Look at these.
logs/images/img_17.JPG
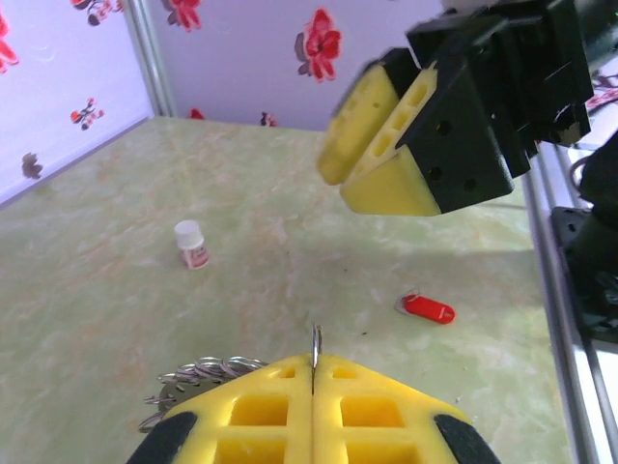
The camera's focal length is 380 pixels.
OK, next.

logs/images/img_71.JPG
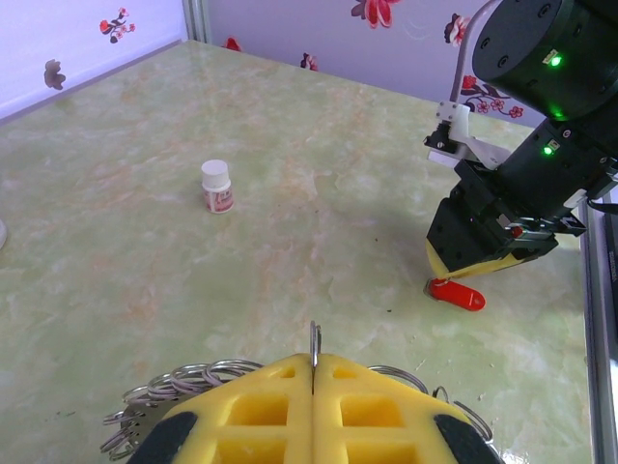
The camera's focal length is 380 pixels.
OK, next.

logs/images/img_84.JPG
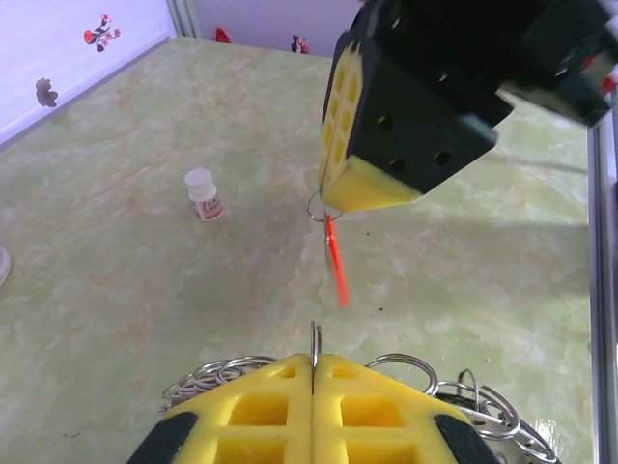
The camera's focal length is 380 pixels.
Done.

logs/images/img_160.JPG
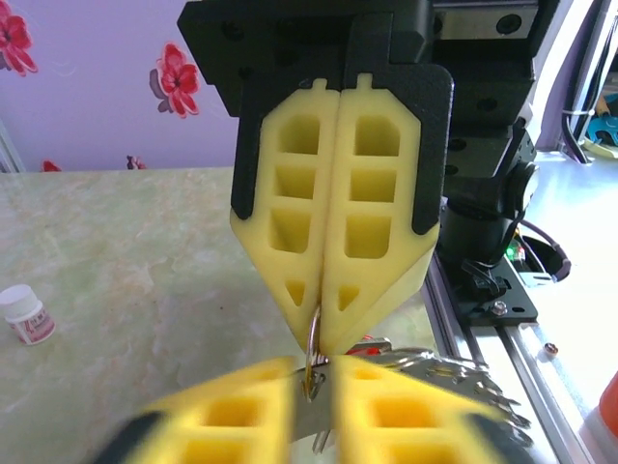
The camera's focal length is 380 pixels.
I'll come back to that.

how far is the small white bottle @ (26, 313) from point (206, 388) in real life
34.6 centimetres

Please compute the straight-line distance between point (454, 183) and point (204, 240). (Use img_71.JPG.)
30.3 centimetres

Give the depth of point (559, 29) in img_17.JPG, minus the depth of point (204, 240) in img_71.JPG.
-24.5 centimetres

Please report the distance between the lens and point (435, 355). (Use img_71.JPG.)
30.1 centimetres

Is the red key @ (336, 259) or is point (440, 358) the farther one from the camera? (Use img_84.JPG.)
The red key @ (336, 259)

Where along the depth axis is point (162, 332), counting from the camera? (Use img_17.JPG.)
36.0 centimetres

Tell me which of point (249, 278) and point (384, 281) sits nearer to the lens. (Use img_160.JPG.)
Point (384, 281)

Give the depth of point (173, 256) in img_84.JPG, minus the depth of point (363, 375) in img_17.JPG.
29.7 centimetres

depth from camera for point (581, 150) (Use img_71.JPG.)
23.0 centimetres

